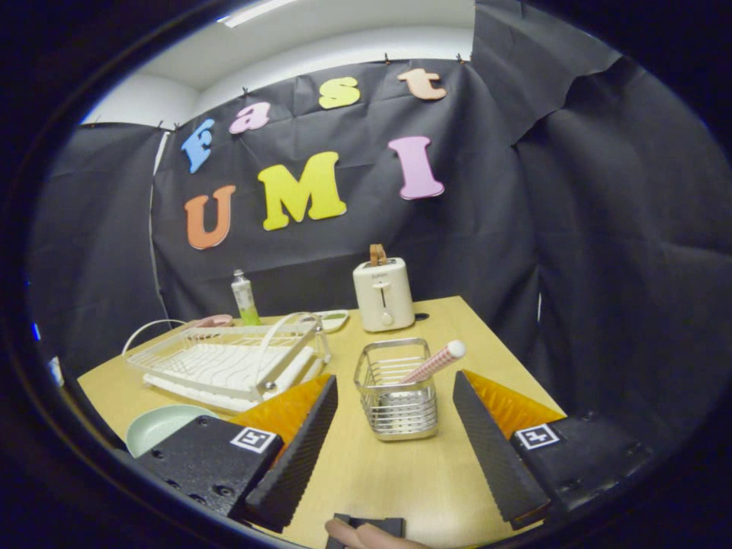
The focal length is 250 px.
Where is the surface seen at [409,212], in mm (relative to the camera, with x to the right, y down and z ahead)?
(151, -255, 840)

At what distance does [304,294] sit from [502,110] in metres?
1.212

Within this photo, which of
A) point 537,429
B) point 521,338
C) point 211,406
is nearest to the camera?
point 537,429

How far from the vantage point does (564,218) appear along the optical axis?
531mm

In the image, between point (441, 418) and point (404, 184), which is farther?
point (404, 184)

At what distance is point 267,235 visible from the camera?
3.007 ft

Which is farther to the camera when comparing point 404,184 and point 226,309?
point 226,309

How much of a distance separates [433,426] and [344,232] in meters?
0.781

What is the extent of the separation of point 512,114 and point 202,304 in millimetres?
1629

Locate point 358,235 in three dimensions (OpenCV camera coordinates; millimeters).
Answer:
(-28, -157, 869)

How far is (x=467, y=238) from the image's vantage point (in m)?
0.823

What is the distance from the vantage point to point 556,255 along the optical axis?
1.999ft

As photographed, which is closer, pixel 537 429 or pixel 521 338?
pixel 537 429

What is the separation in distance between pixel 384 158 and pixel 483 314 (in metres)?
0.773

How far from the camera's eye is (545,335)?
699 millimetres

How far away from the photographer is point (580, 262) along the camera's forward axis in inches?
18.98

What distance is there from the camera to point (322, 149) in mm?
868

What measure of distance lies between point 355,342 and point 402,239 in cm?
49.4

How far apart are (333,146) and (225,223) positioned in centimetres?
58.9

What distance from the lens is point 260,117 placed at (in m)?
0.865

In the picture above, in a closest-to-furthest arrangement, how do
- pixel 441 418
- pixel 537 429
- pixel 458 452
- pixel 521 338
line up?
pixel 537 429 < pixel 458 452 < pixel 441 418 < pixel 521 338

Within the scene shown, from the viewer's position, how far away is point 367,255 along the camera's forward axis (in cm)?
86.9

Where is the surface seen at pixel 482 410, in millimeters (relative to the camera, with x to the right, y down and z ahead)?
(50, 70, 84)
